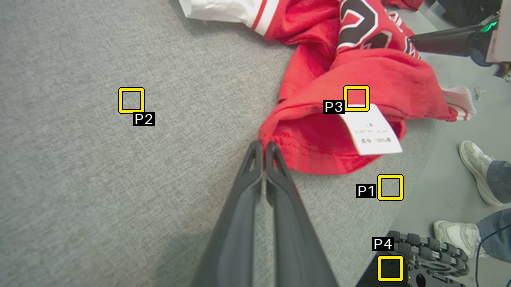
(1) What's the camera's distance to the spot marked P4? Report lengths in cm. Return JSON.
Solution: {"value_cm": 35.0}
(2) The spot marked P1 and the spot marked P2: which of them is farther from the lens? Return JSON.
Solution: {"value": "spot marked P1"}
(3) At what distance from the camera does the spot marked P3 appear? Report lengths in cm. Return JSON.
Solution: {"value_cm": 11.2}
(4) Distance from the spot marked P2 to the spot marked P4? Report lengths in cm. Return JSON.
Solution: {"value_cm": 48.3}
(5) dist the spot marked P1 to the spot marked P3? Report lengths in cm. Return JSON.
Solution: {"value_cm": 11.4}
